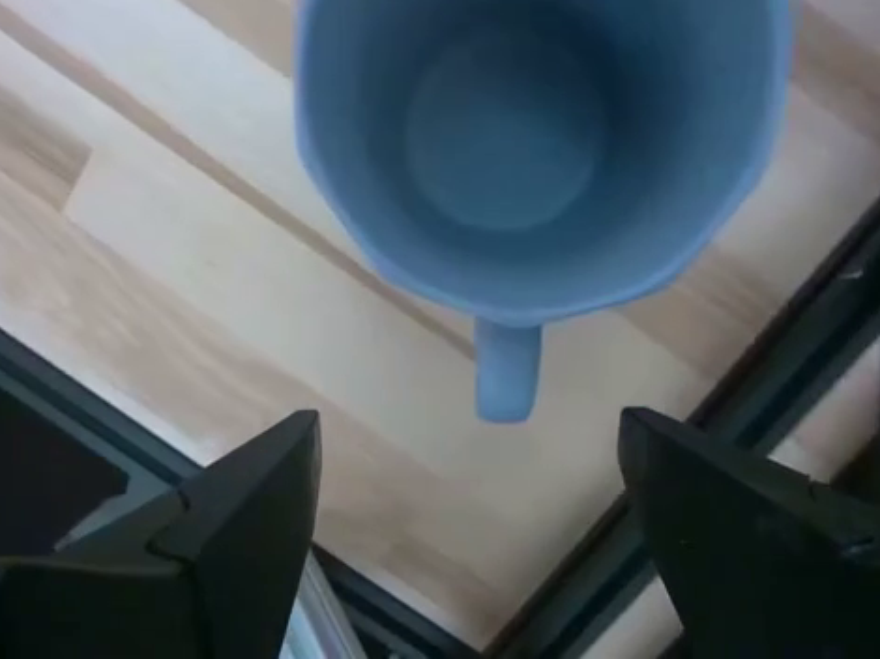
Question for the scene: gripper goes 6 centimetres ahead in its facing direction — is the grey-blue mug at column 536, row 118 still beyond it?
Yes.
What's the left-right separation from the fingertips to the handle? Give it in centimetres. No need to be exact. Just the number. Positive means right.
1
To point the jaws dead-on at the grey-blue mug, how much should they move horizontally and vertically in the gripper's own frame? Give it in centimetres. No need to be exact. Just the number. Count right and down as positive.
(3, -5)
